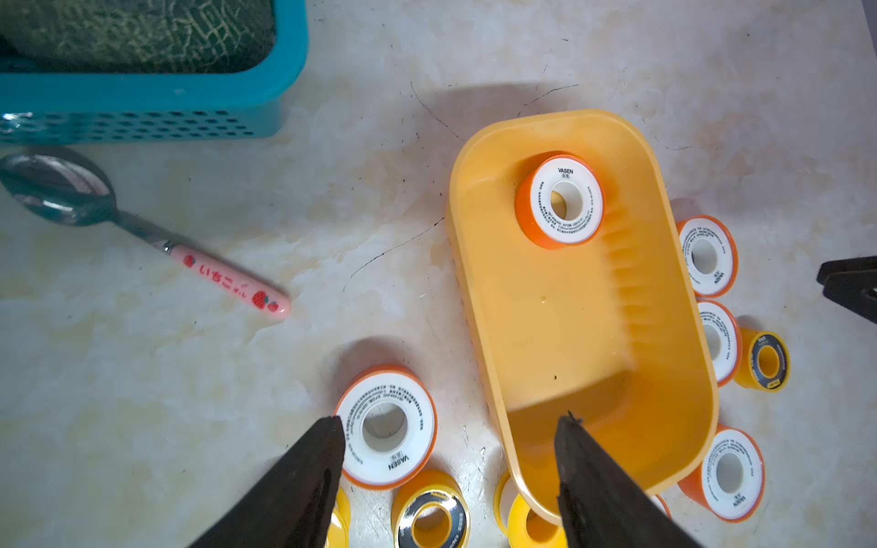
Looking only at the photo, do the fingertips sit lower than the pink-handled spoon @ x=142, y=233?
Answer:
Yes.
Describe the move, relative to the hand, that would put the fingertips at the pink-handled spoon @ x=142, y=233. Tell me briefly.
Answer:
19.3 cm left, 1.6 cm up and 12.3 cm forward, gripper frame.
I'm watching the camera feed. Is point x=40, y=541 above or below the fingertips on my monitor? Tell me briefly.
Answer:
Point x=40, y=541 appears below the fingertips in the image.
